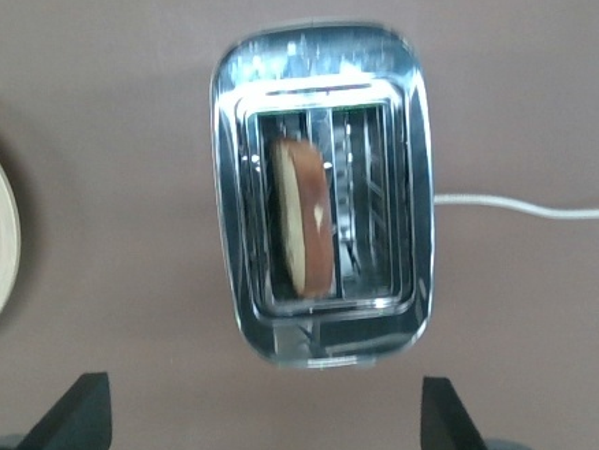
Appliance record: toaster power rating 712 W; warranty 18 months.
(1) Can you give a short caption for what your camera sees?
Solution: Bread slice in a chrome toaster
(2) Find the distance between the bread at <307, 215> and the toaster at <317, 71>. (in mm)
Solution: 104 mm
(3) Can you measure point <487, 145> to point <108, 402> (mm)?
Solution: 486 mm
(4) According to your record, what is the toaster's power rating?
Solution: 712 W
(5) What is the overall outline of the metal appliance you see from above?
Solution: A rounded rectangle
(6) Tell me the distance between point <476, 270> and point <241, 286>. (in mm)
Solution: 304 mm
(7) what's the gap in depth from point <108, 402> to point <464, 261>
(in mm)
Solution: 416 mm
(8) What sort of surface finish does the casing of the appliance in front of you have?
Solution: Shiny and reflective
